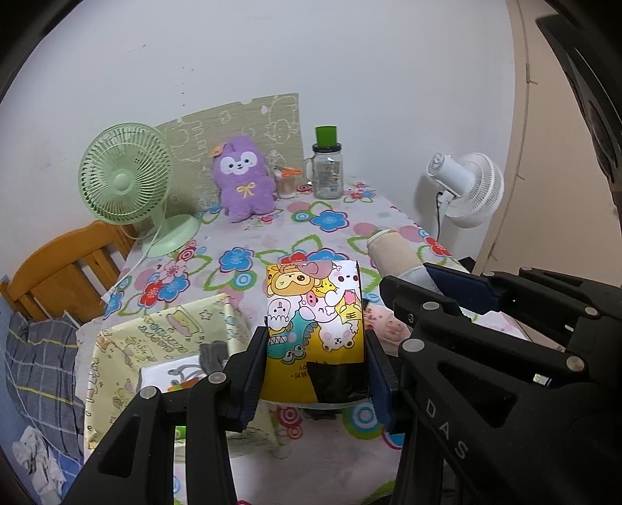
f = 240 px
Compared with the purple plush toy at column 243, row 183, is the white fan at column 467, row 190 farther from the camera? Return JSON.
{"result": true}
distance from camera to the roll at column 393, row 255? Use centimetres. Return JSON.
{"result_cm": 14}
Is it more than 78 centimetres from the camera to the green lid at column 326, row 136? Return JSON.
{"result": false}
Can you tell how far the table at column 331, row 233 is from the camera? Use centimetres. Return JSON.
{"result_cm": 49}
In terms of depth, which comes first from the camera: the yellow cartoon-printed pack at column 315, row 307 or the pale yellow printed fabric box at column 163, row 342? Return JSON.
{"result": "yellow cartoon-printed pack"}
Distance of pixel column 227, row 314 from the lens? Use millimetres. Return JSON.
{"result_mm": 226}
